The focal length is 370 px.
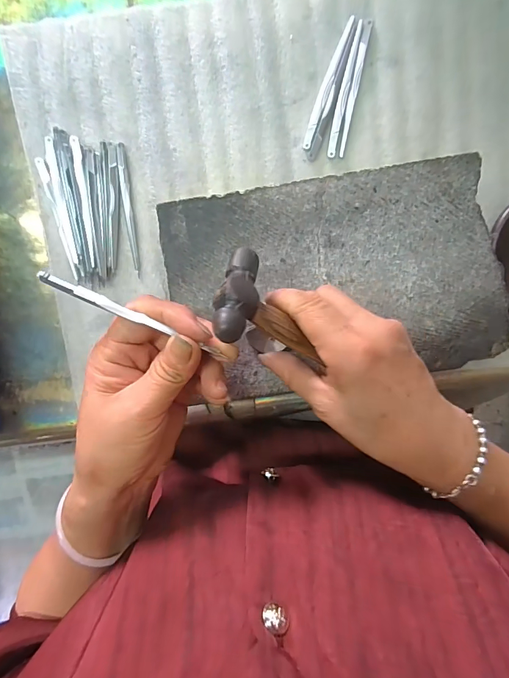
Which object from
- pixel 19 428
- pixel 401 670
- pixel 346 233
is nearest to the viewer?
pixel 401 670

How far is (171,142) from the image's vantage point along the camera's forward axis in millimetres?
309

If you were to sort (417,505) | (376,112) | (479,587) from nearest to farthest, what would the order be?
(479,587) → (417,505) → (376,112)

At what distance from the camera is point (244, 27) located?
293mm

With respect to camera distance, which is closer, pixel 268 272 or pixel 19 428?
pixel 268 272

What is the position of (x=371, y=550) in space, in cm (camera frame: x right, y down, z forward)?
(6.5, 11.7, 20.6)

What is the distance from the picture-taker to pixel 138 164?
1.026 feet

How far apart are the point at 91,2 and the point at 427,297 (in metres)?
0.352

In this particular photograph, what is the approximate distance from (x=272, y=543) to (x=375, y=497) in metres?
0.069

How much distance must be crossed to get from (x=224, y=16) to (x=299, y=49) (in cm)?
6.3

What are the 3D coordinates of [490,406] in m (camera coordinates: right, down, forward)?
(0.565, 0.162, 0.891)

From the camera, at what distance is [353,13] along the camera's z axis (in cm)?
29.3

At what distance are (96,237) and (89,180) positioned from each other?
0.046 metres

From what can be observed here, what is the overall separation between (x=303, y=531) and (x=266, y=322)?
0.128 m

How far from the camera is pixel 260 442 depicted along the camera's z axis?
35.3 cm

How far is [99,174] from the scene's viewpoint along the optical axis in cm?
30.9

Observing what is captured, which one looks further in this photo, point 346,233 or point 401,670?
point 346,233

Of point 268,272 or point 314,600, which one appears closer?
point 314,600

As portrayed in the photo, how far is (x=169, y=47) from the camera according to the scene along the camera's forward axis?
29.7 centimetres

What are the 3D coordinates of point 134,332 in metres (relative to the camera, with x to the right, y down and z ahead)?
(-0.068, -0.004, 0.210)

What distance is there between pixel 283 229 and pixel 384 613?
23.3cm

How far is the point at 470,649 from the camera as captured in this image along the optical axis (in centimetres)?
16.9

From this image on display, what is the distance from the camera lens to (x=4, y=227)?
0.324m
